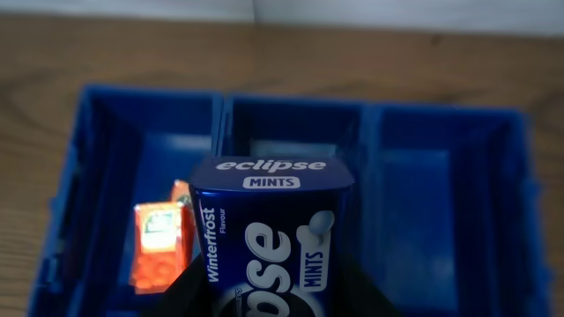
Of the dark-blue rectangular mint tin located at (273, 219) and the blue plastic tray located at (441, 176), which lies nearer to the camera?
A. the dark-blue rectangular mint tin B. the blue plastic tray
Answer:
A
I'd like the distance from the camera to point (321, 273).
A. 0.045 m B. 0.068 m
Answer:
B
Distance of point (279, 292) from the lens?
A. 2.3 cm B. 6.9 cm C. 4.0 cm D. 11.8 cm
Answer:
B
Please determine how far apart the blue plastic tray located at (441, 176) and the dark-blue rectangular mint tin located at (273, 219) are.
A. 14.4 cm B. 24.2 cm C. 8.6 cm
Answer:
B
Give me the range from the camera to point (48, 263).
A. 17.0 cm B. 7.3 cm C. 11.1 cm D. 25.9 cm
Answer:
A
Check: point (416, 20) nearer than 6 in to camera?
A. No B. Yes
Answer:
A
